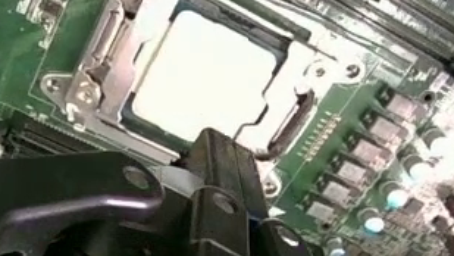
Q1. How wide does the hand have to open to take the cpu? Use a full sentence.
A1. The cpu is roughly 4.3 cm across.

